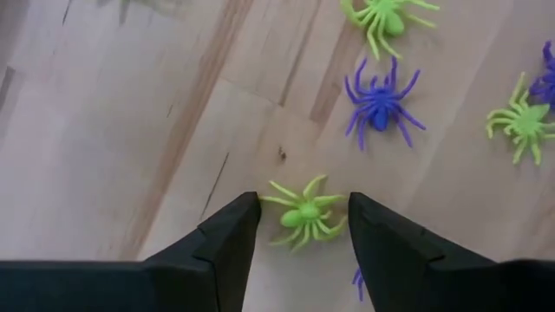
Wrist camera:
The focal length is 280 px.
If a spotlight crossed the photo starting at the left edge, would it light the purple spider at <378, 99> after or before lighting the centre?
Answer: after
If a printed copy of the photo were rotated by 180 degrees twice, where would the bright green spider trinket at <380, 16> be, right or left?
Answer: right
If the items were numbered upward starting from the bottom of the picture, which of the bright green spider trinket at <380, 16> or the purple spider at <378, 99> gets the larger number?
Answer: the bright green spider trinket
